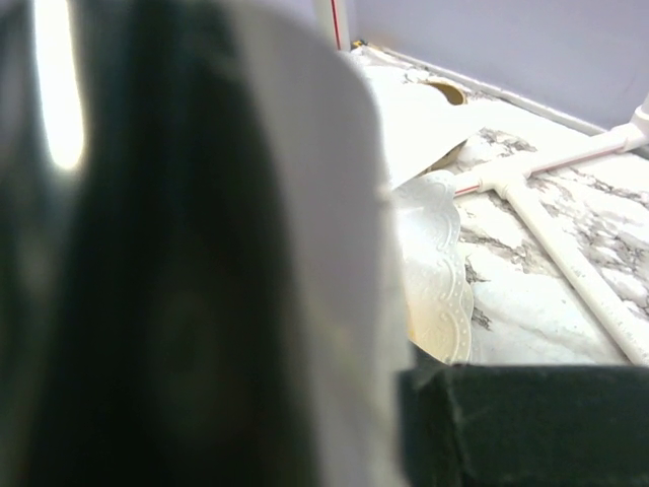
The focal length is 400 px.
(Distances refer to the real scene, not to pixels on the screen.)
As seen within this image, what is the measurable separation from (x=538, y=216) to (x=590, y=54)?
0.252 m

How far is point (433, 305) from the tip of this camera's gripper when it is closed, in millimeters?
132

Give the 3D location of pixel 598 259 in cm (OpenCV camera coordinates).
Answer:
(28.9, 1.4, 41.9)

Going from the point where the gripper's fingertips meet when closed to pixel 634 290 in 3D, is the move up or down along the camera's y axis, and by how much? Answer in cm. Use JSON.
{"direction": "down", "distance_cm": 2.5}

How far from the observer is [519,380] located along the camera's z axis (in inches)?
1.30

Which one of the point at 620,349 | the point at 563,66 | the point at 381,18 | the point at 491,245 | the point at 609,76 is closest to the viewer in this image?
the point at 620,349

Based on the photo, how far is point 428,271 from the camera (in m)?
0.275

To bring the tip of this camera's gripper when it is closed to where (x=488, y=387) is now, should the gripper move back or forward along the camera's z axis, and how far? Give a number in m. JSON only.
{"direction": "back", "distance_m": 0.116}

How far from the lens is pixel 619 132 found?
492 mm

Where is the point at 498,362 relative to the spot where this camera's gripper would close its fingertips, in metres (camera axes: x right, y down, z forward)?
(0.165, 0.089, 0.218)

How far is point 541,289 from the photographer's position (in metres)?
0.407

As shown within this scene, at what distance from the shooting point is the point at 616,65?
492mm

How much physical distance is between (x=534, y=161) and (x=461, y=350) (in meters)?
0.351

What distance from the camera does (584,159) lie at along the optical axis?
50.1 centimetres

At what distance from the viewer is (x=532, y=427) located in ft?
0.101

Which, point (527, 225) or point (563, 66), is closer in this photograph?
point (527, 225)

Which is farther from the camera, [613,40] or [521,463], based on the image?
[613,40]

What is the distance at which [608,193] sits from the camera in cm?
47.1

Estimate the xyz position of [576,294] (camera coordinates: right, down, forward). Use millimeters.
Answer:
(250, 49, 396)

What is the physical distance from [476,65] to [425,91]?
0.550 metres

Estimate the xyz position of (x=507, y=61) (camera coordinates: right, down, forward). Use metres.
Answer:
(0.277, -0.285, 0.606)

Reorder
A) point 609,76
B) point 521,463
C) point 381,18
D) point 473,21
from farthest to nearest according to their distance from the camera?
1. point 381,18
2. point 473,21
3. point 609,76
4. point 521,463

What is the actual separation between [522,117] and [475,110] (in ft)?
0.228

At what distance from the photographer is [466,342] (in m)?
0.230

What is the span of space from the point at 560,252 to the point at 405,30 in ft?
1.743

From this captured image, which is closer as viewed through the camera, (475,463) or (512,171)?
(475,463)

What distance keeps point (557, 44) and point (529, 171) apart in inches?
7.91
